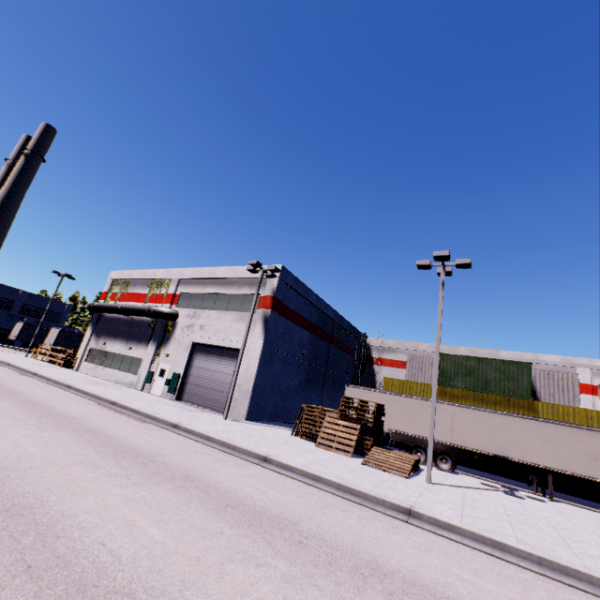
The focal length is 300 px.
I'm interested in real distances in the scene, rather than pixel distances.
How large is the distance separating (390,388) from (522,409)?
371 inches

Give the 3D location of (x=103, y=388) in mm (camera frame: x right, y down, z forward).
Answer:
(-13247, 5975, 20234)

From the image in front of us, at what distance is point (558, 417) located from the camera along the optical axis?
20.7 m

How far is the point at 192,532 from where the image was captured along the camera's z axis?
17.6 feet

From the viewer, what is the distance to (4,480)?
580cm

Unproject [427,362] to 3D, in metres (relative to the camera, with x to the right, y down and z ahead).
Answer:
(11.84, 5.81, 27.97)

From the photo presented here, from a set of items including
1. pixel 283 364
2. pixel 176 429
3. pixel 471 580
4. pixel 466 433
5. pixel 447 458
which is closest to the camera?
pixel 471 580

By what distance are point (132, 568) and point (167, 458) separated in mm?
5444

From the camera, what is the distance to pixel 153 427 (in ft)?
42.4

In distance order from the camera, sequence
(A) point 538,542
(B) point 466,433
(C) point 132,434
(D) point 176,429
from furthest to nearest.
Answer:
(B) point 466,433 → (D) point 176,429 → (C) point 132,434 → (A) point 538,542

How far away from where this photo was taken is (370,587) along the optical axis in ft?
15.9

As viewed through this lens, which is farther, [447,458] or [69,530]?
[447,458]

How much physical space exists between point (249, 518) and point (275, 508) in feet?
3.25

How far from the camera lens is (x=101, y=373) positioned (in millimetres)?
28250

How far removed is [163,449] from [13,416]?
208 inches

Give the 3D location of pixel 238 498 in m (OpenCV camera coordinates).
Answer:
(-1.50, 4.83, 7.31)

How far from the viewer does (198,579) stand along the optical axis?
4.19 m

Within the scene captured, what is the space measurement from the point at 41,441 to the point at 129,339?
70.3ft

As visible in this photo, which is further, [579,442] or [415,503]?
[579,442]

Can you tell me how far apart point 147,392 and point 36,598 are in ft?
76.7

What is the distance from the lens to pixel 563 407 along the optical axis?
68.1 feet

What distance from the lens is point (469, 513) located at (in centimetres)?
916
